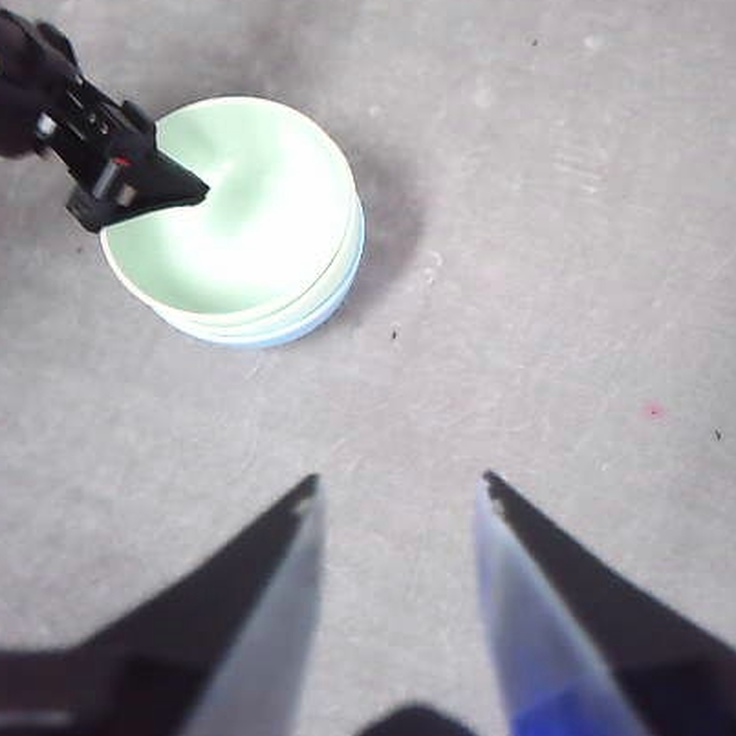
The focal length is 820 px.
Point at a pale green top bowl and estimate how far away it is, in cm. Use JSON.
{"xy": [235, 257], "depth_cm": 48.5}
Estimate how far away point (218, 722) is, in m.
0.104
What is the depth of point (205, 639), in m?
0.100
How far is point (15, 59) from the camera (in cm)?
36.1
